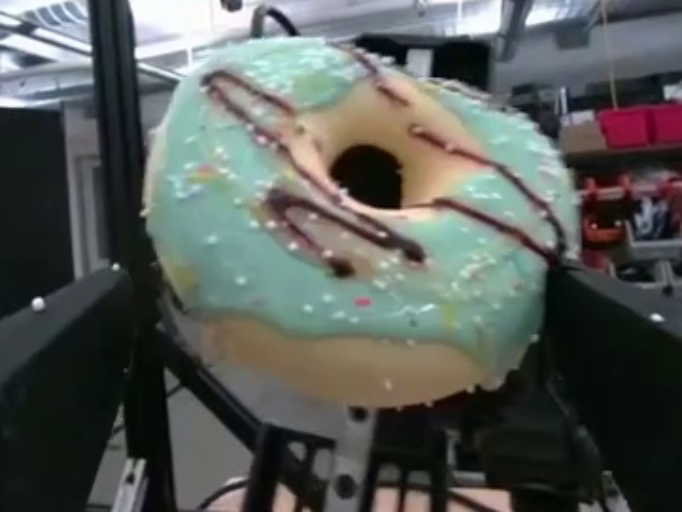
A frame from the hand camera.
> What would the icing at [331, 271] measure tip to tip?
Approximately 77 mm
> What is the distance between the camera and the icing at [331, 271]?
Approximately 96 mm
